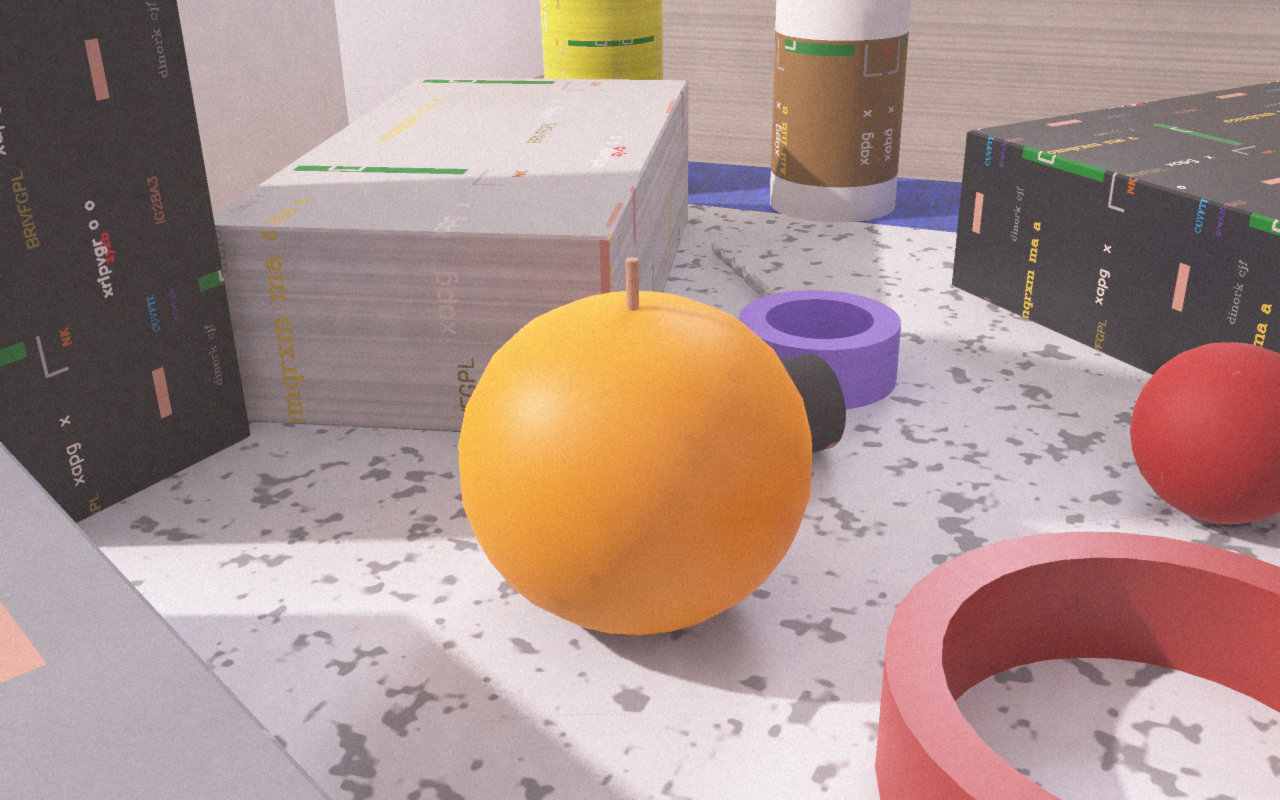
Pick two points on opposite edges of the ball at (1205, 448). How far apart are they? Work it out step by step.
Real span ≈ 4.0 cm
Edge pixels: (1205, 345), (1205, 520)
Span in pixels = 520 - 345 = 175 px
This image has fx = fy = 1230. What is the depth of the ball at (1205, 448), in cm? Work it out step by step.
Distance = focal length · real span / span in pixels = 1230 · 4.0 / 175 = 28.1 cm
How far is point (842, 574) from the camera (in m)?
0.278
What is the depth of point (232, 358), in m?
0.332
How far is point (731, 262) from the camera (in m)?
0.460
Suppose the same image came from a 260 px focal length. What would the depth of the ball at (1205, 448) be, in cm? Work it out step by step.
Distance = focal length · real span / span in pixels = 260 · 4.0 / 175 = 5.9 cm
